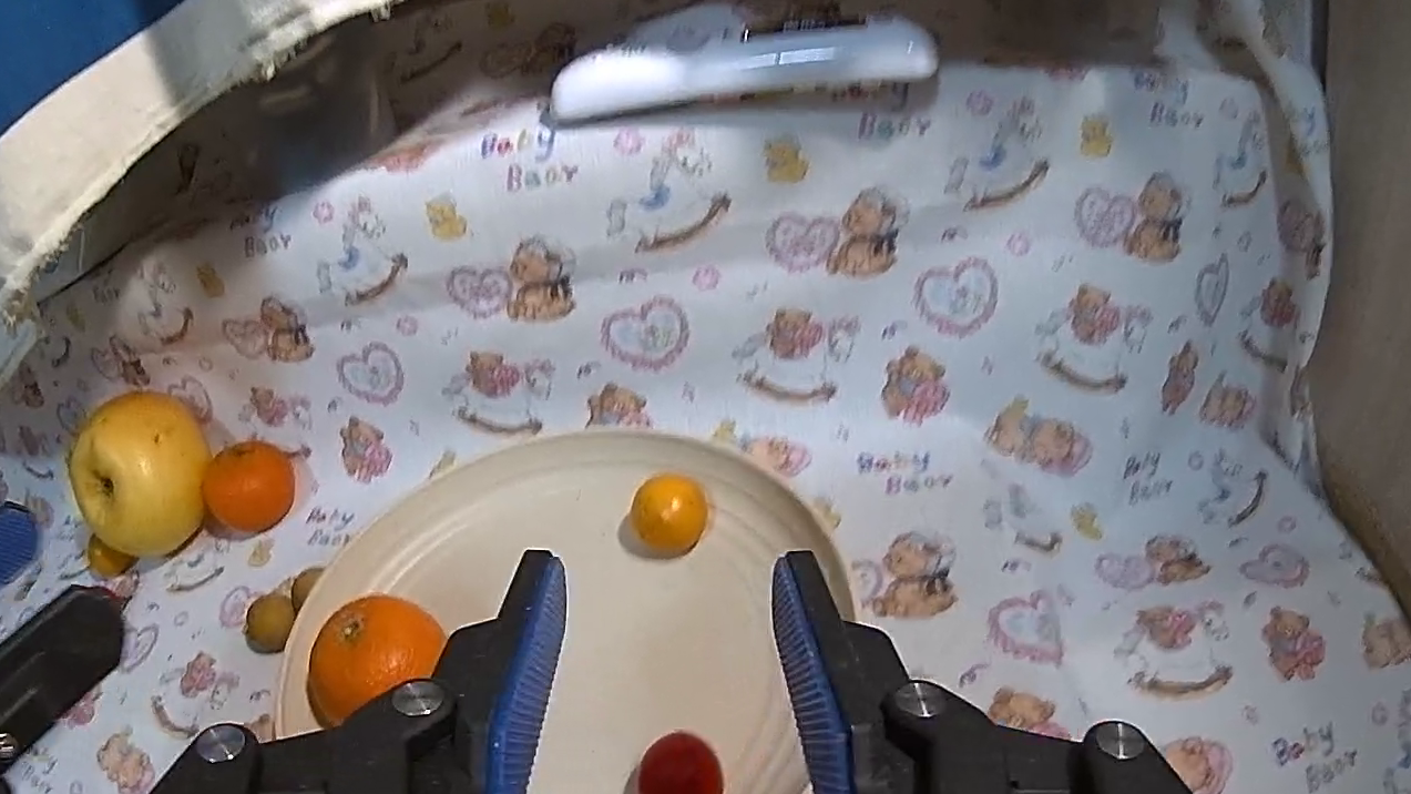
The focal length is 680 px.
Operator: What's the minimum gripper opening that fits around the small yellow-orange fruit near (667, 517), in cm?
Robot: 2.8 cm or so.
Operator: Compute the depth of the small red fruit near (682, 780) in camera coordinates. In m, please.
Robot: Around 0.157 m.
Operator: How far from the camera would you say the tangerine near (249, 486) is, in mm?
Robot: It's 287 mm away.
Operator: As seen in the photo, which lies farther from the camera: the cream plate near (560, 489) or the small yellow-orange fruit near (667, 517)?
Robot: The cream plate lies farther out.
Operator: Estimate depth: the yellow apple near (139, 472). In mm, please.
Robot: The camera is 255 mm from the yellow apple near (139, 472).
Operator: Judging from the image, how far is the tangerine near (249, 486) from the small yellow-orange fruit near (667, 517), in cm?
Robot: I'd say 21.2 cm.
